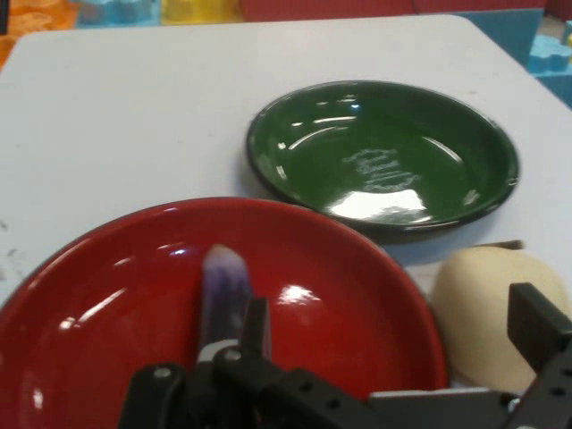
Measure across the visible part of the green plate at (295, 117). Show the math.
Real span ≈ 21.7 cm
Edge pixels: (247, 156), (517, 156)
Apparent span = 517 - 247 = 270 px
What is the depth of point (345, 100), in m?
0.530
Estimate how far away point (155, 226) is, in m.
0.360
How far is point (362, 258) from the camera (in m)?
0.347
